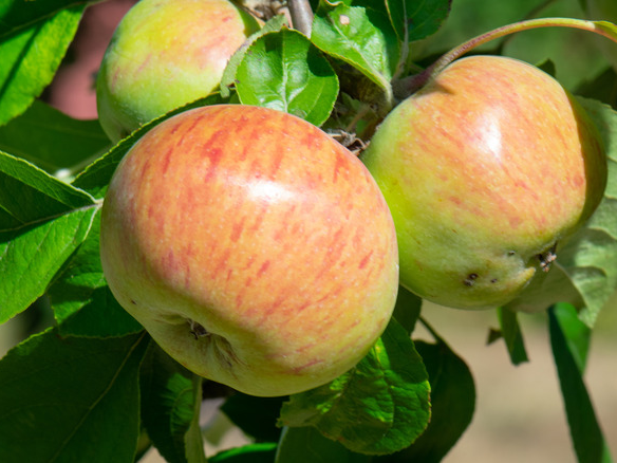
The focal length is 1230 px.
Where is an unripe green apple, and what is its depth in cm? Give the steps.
Position in the image: (250, 248)
Edges: (128, 153), (373, 341)
Size in the image = √((373 − 128)² + (341 − 153)²) = 309 px
Actual size ≈ 6.9 cm
Depth = focal length × actual size / size in the image = 1230 × 6.9 / 309 = 27.5 cm
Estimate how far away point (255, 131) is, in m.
0.28
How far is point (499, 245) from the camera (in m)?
0.29
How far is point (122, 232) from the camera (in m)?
0.28
